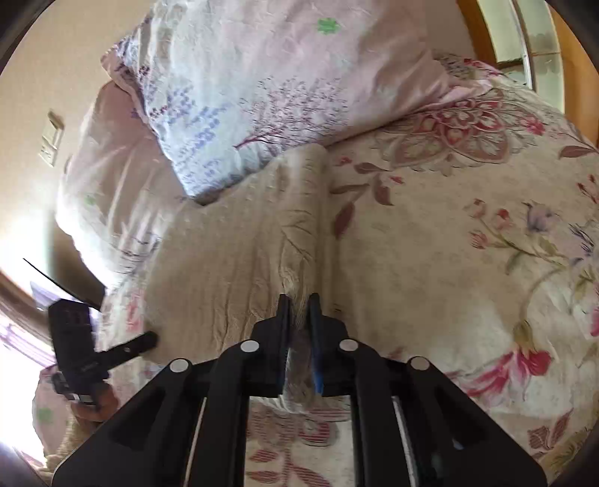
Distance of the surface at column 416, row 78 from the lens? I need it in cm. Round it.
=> 17
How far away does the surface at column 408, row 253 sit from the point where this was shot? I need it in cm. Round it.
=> 14
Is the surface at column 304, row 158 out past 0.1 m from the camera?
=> Yep
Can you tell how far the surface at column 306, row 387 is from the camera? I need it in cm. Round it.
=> 11
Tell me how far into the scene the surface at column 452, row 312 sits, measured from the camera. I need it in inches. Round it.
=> 4
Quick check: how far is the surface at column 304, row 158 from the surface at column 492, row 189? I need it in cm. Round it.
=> 16
